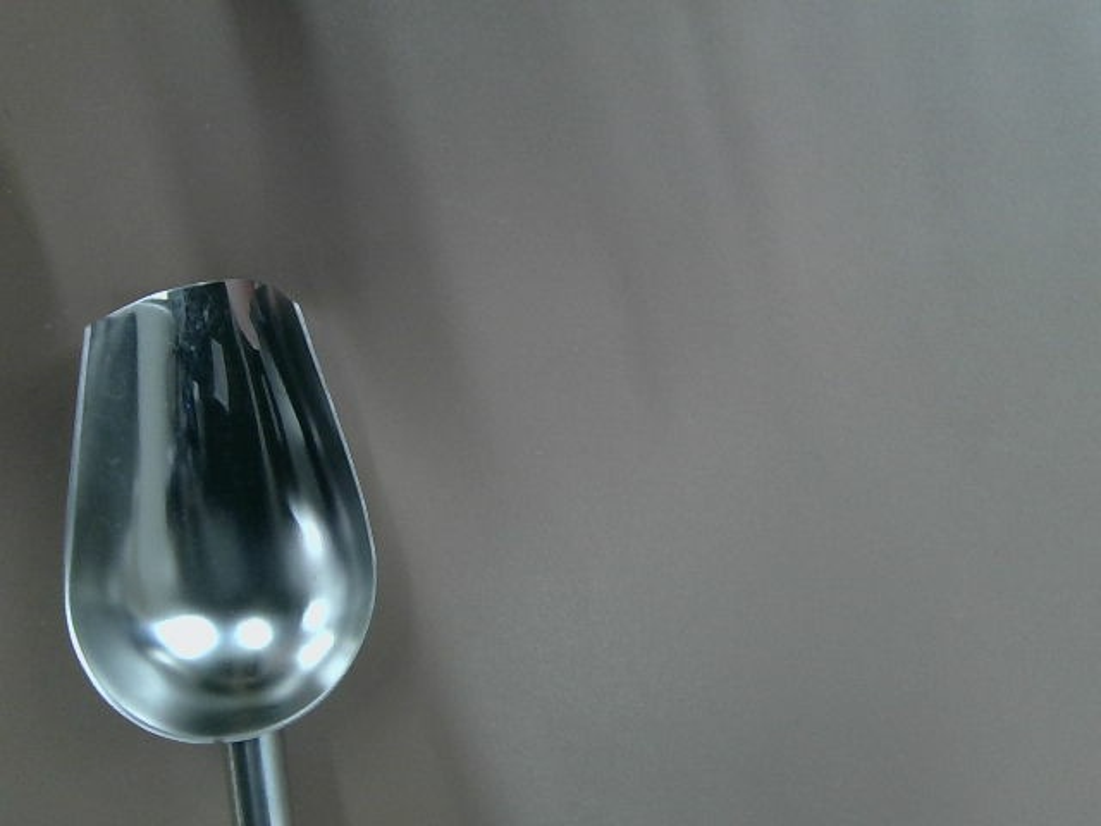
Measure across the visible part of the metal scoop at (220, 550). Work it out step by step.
Physical size ≈ 14.6 cm
Edge pixels: (220, 283), (220, 740)
Size in pixels = 740 - 283 = 457 px
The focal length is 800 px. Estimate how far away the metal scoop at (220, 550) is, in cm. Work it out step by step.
Depth = focal length × physical size / size in pixels = 800 × 14.6 / 457 = 25.6 cm
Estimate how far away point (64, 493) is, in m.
0.28
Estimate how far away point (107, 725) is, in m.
0.29
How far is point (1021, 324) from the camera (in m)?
0.29
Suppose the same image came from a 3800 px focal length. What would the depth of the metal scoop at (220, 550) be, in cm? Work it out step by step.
Depth = focal length × physical size / size in pixels = 3800 × 14.6 / 457 = 121.4 cm
